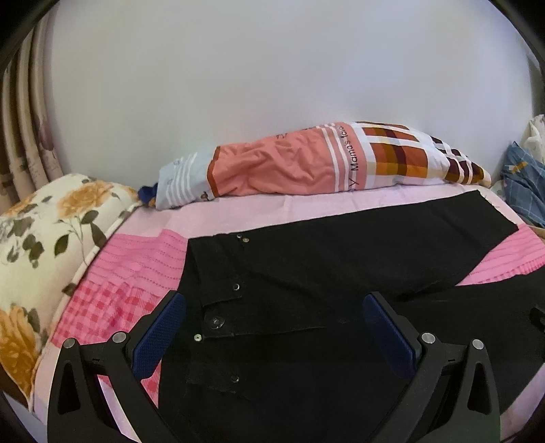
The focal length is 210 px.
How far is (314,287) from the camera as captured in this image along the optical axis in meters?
0.234

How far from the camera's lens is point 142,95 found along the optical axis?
43.5 centimetres

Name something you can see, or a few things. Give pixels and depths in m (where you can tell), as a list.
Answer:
- floral cream pillow (41, 245)
- pants (340, 272): 0.255 m

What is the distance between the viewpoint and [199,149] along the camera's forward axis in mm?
550

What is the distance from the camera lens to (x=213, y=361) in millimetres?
175

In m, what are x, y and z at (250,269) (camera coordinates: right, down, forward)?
(-0.029, 0.050, 0.265)

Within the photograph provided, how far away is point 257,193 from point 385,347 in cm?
42.8

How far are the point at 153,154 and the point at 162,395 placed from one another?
63.9 centimetres

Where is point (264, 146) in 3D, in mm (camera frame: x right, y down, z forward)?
(-21, -195, 458)

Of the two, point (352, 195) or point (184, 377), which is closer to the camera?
point (184, 377)

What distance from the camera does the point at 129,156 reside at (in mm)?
546

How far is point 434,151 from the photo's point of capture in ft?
1.361

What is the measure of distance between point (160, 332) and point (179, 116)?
0.596 metres

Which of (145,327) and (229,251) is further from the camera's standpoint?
(229,251)

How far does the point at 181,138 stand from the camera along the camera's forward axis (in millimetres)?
529

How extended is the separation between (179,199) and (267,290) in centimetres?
32.5

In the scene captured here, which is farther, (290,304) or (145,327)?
(290,304)

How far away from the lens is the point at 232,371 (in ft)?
0.536
